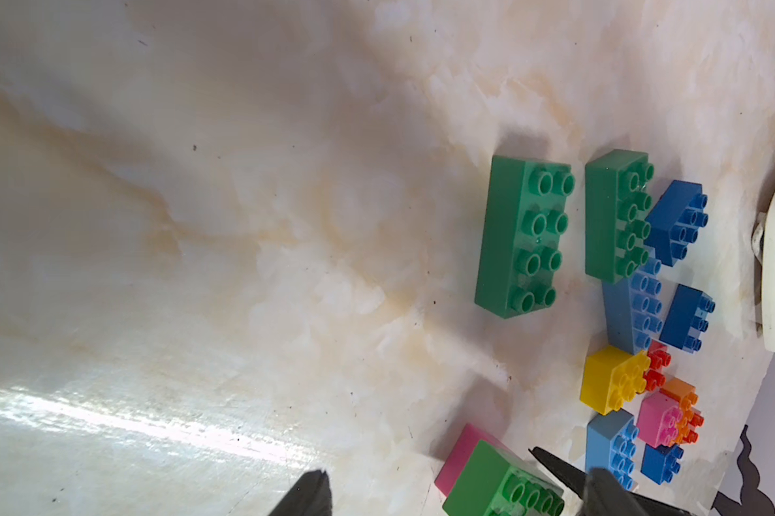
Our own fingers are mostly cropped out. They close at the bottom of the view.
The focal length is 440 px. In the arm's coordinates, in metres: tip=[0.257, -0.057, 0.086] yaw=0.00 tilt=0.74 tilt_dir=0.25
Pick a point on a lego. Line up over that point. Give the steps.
Lego: pixel (633, 308)
Going straight down, the gripper lands at: (306, 359)
Gap right in the image ≈ 0.199 m
Gap up in the image ≈ -0.037 m (measured in the arm's xy plane; from this camera angle, the point appears above the landing spot)
Image right, in the arm's axes = (cos(yaw), sin(yaw)) = (cos(0.00), sin(0.00)) = (1.000, 0.000)
Image up, in the arm's axes = (-sin(yaw), cos(yaw)) = (0.000, 1.000)
Move = gap right · image right + gap up · image up = 0.199 · (1.000, 0.000) + (-0.037) · (0.000, 1.000) = (0.199, -0.037) m
Target = tip + move = (0.257, -0.057) + (0.199, -0.037) = (0.456, -0.094) m
Length of the move = √(0.199² + (-0.037)²) = 0.202 m
Lined up to begin with (within 0.02 m)? 0.202 ≥ 0.02, so no
